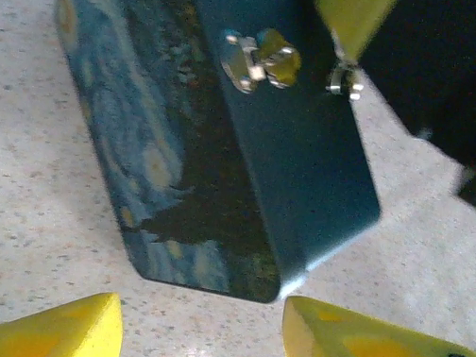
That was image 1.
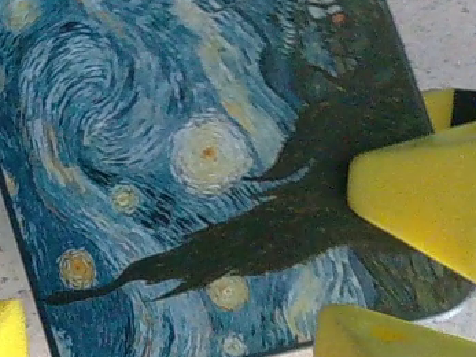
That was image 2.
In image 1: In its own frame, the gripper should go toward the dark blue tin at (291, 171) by 3.3cm right and 1.4cm up.
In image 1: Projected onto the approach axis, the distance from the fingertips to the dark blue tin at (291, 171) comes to 5.5cm.
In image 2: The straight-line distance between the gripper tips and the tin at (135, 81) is 8.5cm.
